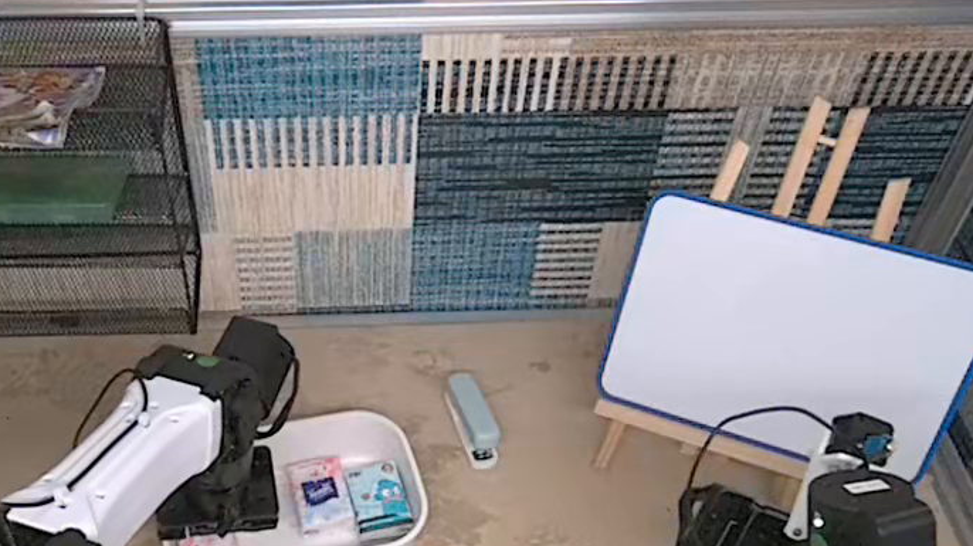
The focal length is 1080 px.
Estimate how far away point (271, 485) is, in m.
0.91
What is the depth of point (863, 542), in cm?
60.5
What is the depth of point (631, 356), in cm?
103.1
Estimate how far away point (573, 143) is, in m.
1.11
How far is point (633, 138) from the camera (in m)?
1.10
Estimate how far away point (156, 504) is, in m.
0.68
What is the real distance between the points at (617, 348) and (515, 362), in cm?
17.9
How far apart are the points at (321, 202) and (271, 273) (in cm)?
11.1
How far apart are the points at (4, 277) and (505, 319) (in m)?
0.58
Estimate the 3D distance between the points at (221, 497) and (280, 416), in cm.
8.2
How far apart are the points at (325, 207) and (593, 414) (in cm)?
36.2
